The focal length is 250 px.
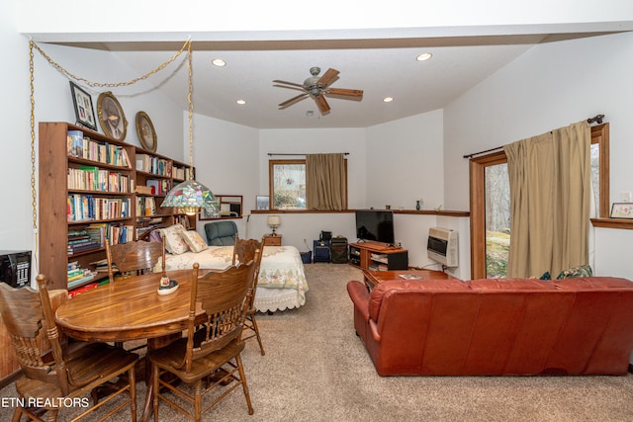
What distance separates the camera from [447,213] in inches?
164

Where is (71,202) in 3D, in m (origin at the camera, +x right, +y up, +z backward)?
(-2.23, 0.08, -2.31)

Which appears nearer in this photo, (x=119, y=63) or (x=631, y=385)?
(x=631, y=385)

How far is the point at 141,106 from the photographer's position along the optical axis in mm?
3553

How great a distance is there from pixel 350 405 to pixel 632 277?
236 centimetres

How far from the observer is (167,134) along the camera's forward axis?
4.21 meters

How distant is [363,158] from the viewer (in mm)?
5754

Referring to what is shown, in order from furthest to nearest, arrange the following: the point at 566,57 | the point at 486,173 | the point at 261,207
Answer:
the point at 261,207 → the point at 486,173 → the point at 566,57

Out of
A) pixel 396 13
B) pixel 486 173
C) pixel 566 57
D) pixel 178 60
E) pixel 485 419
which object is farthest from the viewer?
pixel 486 173

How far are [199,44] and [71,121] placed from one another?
1485mm

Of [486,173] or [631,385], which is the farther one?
[486,173]

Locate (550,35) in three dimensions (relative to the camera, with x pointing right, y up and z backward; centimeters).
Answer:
(237, 179, -257)

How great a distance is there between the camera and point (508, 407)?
1644 mm

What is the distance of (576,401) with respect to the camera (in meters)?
1.68

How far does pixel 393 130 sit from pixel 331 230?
8.15 feet

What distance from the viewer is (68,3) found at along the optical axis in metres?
2.01

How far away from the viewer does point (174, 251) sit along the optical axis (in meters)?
3.24

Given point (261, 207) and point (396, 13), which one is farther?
point (261, 207)

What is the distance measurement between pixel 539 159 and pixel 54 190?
15.2 feet

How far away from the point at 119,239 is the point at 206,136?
8.84 ft

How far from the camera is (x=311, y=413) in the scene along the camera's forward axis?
64.0 inches

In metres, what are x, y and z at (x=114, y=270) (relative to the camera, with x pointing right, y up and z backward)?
(-1.90, -0.56, -2.39)

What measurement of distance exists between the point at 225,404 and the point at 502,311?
6.34 ft
